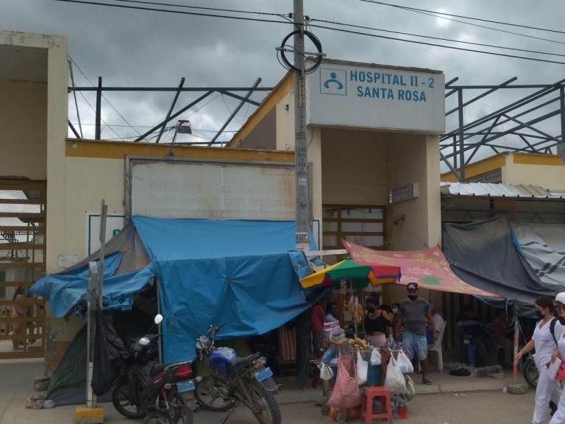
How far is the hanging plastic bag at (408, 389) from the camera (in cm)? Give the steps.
Opposite edges: (410, 376), (407, 401)
Real span ≈ 34.3 cm
Span in pixels = √((410 − 407)² + (401 − 376)²) = 25 px
Focal length ≈ 650 px
Depth = focal length × real span ÷ span in pixels = 650 × 34.3 ÷ 25 = 891.8 cm
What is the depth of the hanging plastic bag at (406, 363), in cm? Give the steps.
Opposite edges: (399, 350), (409, 373)
Real span ≈ 33.7 cm
Span in pixels = √((409 − 399)² + (373 − 350)²) = 25 px
Depth = focal length × real span ÷ span in pixels = 650 × 33.7 ÷ 25 = 876.2 cm
